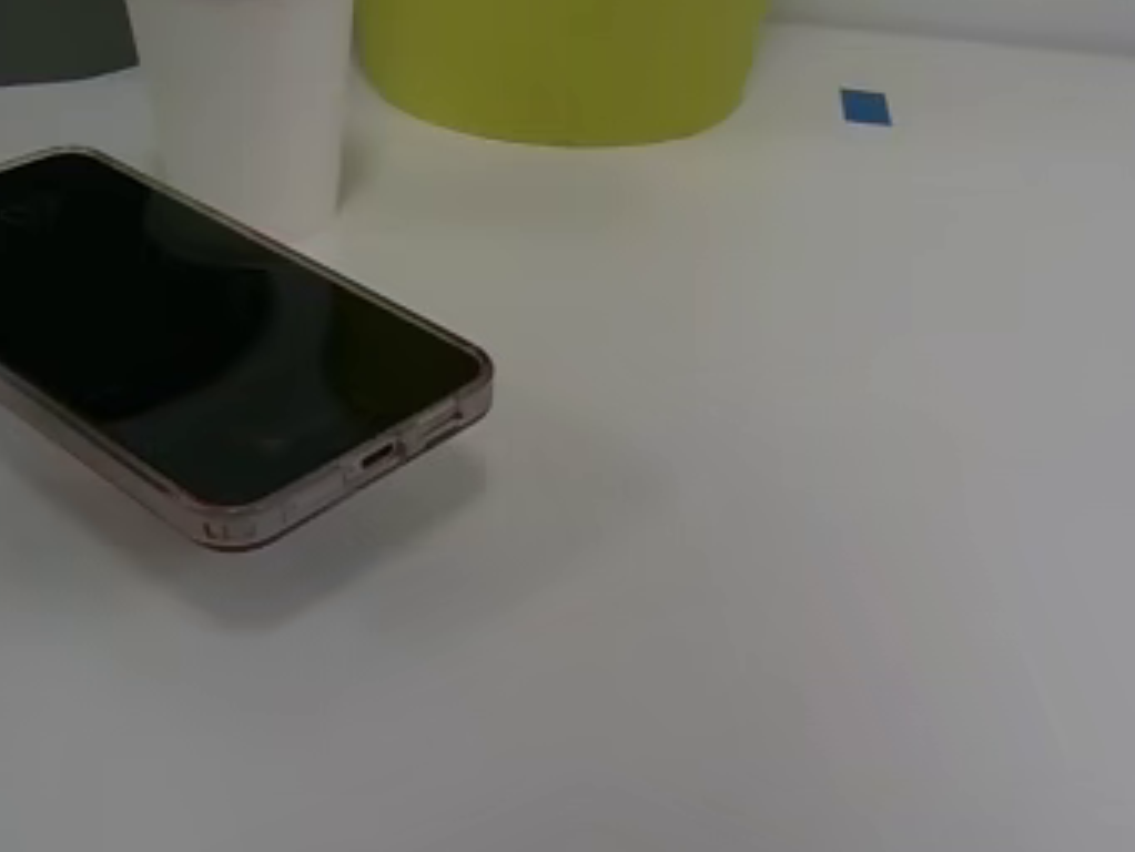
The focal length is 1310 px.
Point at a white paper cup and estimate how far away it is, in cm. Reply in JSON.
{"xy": [241, 48], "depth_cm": 35.6}
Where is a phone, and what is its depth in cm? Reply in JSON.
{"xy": [231, 387], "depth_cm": 27.2}
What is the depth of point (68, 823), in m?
0.229
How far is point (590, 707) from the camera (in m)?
0.260
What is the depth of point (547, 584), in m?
0.289
